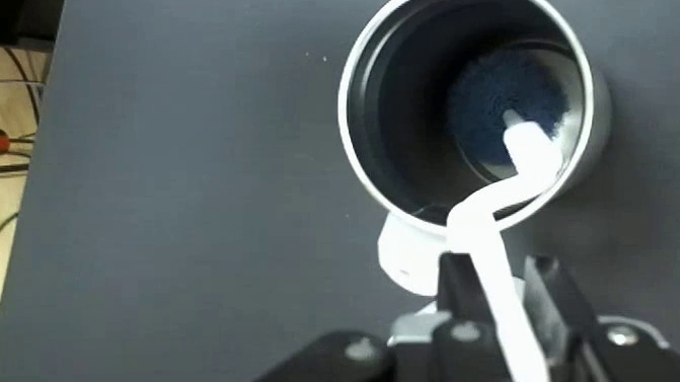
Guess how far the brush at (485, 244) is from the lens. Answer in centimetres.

18

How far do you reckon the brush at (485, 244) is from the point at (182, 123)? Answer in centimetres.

40

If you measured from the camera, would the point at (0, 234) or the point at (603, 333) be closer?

point at (603, 333)

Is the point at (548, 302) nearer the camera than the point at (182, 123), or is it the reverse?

point at (548, 302)

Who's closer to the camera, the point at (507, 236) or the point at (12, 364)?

point at (507, 236)

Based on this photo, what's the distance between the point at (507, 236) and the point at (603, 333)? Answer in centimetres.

35

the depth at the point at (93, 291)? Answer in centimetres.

59

